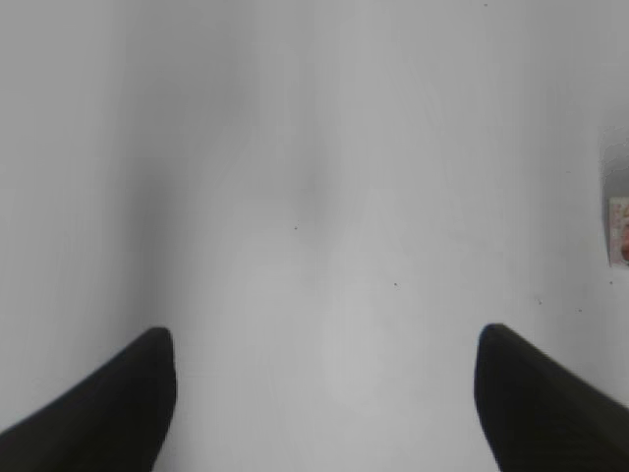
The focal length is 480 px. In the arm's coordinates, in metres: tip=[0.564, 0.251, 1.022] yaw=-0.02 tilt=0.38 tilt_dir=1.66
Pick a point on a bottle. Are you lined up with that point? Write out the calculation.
Bottle: at (619, 231)
Going straight down, the gripper lands at: (333, 271)
Error right in the image: about 0.203 m
Error up in the image: about 0.032 m
Image right, in the arm's axes = (cos(yaw), sin(yaw)) = (cos(-0.02), sin(-0.02)) = (1.000, -0.020)
Image up, in the arm's axes = (-sin(yaw), cos(yaw)) = (0.020, 1.000)
Move = error right * image right + error up * image up = 0.203 * (1.000, -0.020) + 0.032 * (0.020, 1.000) = (0.204, 0.028) m
Target = tip + move = (0.564, 0.251) + (0.204, 0.028) = (0.768, 0.279) m
Length of the move = sqrt(0.204^2 + 0.028^2) = 0.206 m
Lined up (within 0.02 m)? 0.206 >= 0.02, so no
